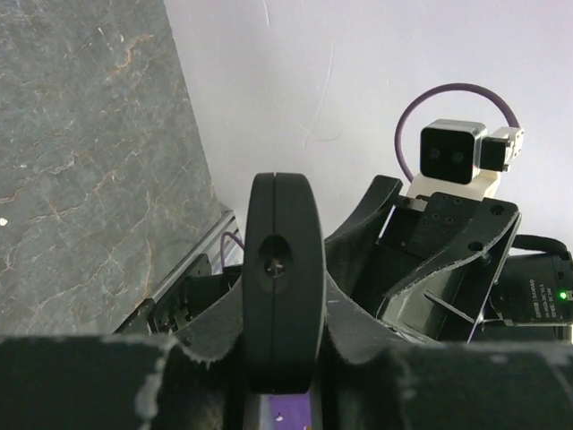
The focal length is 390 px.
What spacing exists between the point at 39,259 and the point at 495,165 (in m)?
0.377

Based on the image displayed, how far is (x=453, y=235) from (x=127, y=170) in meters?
0.393

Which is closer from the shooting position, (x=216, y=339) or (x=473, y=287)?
(x=216, y=339)

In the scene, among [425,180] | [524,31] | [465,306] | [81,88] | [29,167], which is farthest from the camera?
[524,31]

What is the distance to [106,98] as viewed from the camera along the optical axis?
1.536 feet

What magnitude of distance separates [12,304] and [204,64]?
58.1 centimetres

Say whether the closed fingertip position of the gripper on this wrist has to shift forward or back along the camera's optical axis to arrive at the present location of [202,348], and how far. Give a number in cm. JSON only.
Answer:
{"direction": "back", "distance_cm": 7.9}

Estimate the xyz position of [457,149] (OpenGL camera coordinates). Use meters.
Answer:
(0.124, 0.048, -0.277)

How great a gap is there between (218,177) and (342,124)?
28.0cm

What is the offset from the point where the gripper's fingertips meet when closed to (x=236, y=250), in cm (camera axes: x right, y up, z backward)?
(-10.5, -5.5, -67.4)

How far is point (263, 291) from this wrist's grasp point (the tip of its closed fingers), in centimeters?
7.7

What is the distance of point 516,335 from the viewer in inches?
11.34

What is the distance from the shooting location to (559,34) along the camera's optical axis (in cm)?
65.4

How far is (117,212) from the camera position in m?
0.453

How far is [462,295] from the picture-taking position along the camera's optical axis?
230 mm

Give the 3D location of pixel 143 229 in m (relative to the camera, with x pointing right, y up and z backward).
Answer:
(-0.185, -0.019, -0.501)

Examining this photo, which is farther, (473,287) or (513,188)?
(513,188)

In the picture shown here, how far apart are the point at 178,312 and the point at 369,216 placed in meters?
0.365

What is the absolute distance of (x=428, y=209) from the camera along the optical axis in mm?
274

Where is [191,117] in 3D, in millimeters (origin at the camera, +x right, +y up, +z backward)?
(-175, 179, -710)

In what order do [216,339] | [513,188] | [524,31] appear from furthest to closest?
[513,188] → [524,31] → [216,339]

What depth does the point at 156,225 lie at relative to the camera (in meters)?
0.533

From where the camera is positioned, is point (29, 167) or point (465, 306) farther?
point (29, 167)

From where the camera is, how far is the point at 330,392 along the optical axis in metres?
0.065

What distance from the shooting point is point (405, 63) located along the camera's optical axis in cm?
70.8

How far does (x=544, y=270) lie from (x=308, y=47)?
583 millimetres

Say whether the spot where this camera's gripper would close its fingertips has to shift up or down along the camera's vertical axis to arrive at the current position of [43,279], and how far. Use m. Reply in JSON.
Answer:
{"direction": "down", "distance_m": 0.036}
